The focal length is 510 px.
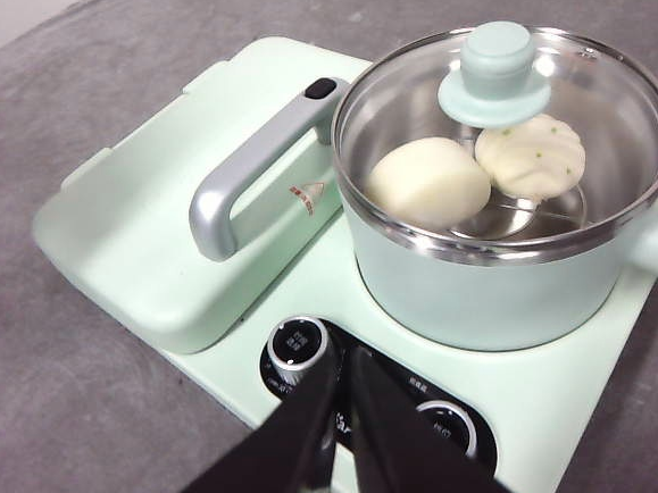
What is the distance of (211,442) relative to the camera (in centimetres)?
32.1

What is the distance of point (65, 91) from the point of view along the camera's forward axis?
2.014 ft

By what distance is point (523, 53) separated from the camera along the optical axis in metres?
0.209

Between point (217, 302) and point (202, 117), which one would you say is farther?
point (202, 117)

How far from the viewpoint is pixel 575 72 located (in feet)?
0.861

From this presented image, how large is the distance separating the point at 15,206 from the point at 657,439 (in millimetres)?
546

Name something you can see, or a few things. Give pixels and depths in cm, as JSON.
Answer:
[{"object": "small steamer", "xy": [504, 283], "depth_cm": 21.7}, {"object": "smooth bun", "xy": [429, 183], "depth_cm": 25.6}, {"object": "ridged bun", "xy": [531, 156], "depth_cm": 26.2}]

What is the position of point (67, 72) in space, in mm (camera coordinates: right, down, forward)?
(-320, -214, 640)

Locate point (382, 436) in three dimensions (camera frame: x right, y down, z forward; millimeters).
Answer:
(9, 31, 83)

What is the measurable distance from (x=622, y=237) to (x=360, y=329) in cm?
14.0

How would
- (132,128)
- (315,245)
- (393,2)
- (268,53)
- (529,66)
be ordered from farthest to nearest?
(393,2) > (132,128) > (268,53) > (315,245) > (529,66)

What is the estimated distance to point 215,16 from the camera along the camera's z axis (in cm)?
67.2

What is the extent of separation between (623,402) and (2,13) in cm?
86.1

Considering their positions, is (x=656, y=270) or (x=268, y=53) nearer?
(x=656, y=270)

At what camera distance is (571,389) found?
0.249 metres

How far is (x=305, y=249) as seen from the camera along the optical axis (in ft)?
1.087

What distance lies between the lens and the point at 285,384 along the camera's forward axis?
0.275 m

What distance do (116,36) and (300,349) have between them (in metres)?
0.589
